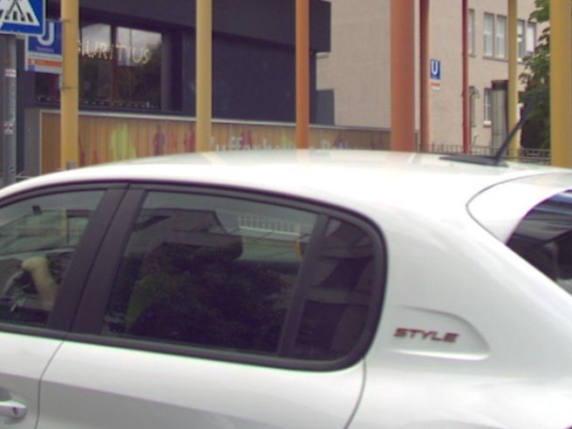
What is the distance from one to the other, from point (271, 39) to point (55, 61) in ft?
32.3

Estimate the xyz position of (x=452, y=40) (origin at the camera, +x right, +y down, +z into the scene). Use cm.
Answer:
(750, -778, 4057)

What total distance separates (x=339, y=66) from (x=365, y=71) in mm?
1508

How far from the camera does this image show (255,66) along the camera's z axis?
22.5 metres

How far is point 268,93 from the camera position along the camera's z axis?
23.1m

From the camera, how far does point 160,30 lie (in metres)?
19.6

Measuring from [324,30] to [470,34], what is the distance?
1945 cm

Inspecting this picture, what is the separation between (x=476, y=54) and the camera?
4223cm

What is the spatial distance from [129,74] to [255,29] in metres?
4.23

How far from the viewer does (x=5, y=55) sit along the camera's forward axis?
623 inches

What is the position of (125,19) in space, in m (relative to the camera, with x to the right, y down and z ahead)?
(-3.39, -4.00, 17.90)

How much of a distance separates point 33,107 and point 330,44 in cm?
1051

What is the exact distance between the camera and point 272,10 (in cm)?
2228

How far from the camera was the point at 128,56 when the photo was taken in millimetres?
18992

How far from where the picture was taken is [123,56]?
1901 centimetres

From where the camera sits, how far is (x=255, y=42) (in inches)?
868

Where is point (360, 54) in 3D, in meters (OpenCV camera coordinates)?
(3.35, -7.15, 40.25)

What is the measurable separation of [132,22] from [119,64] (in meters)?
0.99
